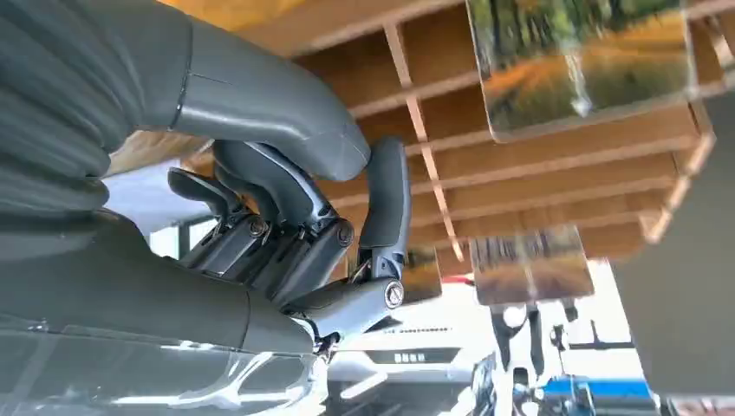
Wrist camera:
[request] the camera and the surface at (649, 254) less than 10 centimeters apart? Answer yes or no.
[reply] no
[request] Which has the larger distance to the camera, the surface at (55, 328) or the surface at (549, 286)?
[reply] surface at (549, 286)
